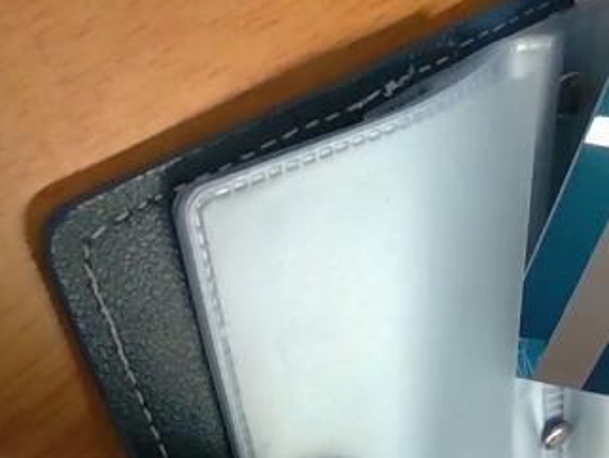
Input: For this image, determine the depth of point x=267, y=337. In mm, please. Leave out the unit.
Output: 88
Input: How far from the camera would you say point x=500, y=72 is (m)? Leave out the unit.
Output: 0.099
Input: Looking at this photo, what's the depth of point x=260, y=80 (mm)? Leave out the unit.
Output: 85
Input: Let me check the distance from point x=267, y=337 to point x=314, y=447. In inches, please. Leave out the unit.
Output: 0.8
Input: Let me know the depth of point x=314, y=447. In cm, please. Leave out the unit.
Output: 9.8
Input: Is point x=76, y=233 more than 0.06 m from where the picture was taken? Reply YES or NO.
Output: YES
